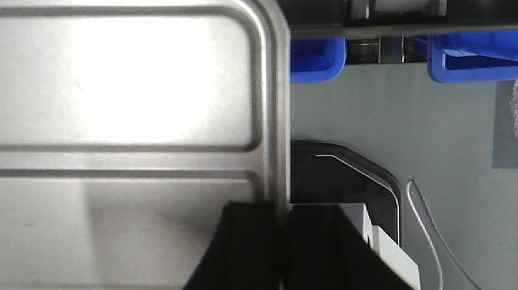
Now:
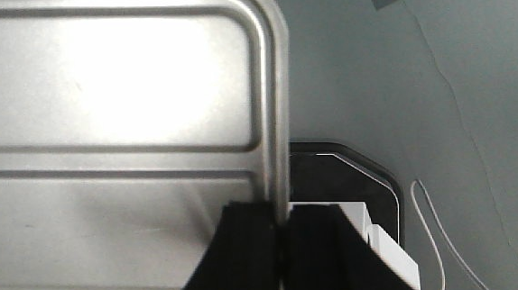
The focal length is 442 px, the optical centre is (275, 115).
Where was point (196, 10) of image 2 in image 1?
[200, 9]
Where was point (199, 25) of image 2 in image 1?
[203, 24]
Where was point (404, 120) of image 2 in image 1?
[404, 121]
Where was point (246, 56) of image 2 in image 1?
[250, 56]
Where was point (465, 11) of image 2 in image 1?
hidden
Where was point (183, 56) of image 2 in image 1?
[187, 55]
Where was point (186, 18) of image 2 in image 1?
[190, 17]
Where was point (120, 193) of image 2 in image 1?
[121, 191]
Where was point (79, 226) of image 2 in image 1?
[80, 223]
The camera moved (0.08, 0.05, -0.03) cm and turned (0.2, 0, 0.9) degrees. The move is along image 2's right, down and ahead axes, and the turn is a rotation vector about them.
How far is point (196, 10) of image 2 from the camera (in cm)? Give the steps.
In image 1: (200, 9)
Lens distortion: small
Corrected for the turn = (200, 9) rotated by (-0.2, 0, -0.9) degrees = (198, 12)
Disparity in x = 198 - 196 = 2 px, too small to triangulate
Estimated depth ≈ 11.5 cm
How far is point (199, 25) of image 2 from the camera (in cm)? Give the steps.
In image 1: (203, 24)
Lens distortion: small
Corrected for the turn = (203, 24) rotated by (-0.2, 0, -0.9) degrees = (202, 27)
Disparity in x = 202 - 199 = 3 px, too small to triangulate
Estimated depth ≈ 11.5 cm
